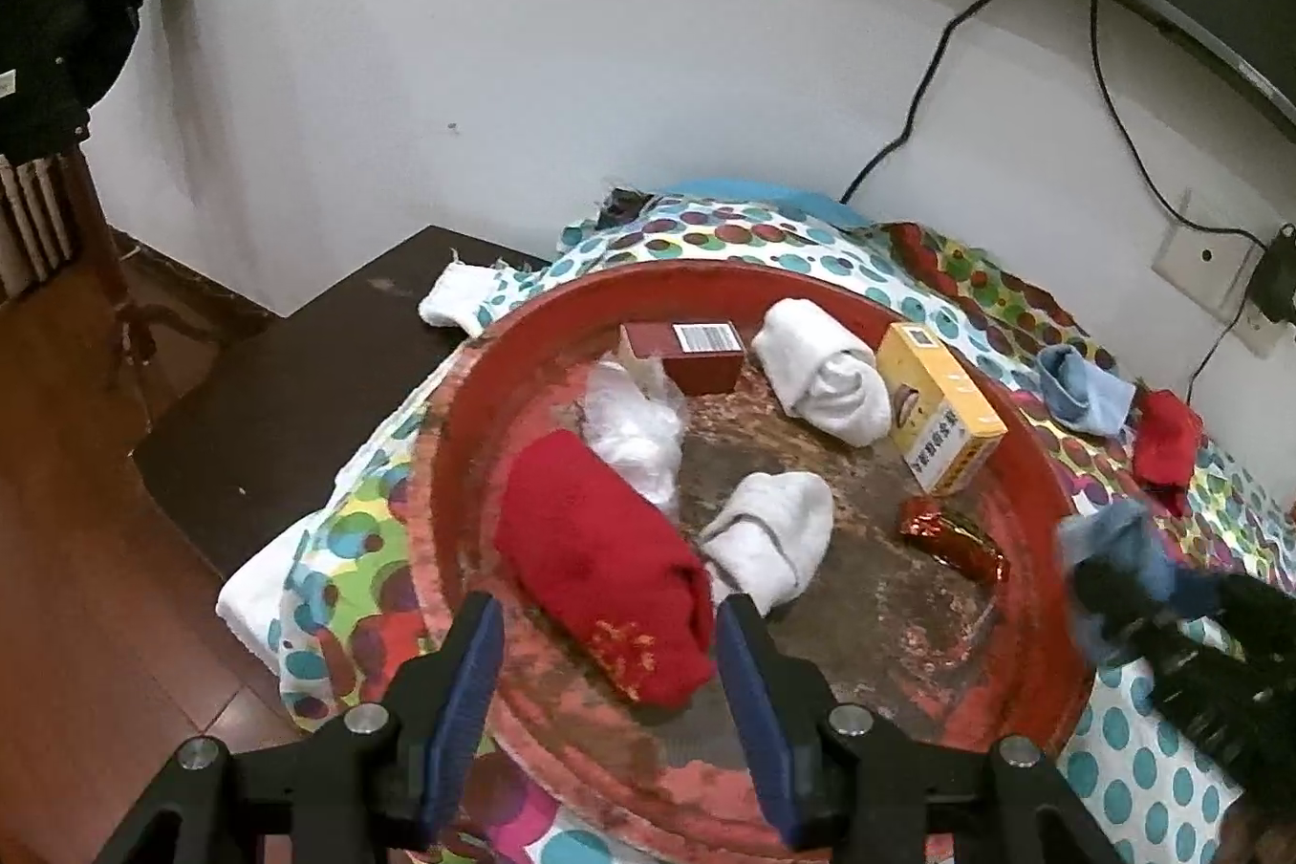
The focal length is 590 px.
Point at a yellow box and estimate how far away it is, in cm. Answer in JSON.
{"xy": [949, 424], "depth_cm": 26.1}
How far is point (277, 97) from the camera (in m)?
0.723
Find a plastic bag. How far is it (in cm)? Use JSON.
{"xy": [636, 433], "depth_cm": 24.7}
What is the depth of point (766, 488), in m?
0.223
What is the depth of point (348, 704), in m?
0.217
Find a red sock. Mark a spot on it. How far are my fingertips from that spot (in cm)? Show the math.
Where the fingertips would meet: at (605, 598), depth ≈ 13.1 cm
Red sock: at (598, 558), depth ≈ 18.0 cm
Forward = object depth − fingertip depth = 18.0 − 13.1 = 4.9 cm
Right of the fingertips ≈ -0.2 cm
Down from the fingertips ≈ 0.0 cm
Straight-line distance = √(forward² + right² + down²) = √(4.9² + (-0.2)² + 0.0²) = 4.9 cm
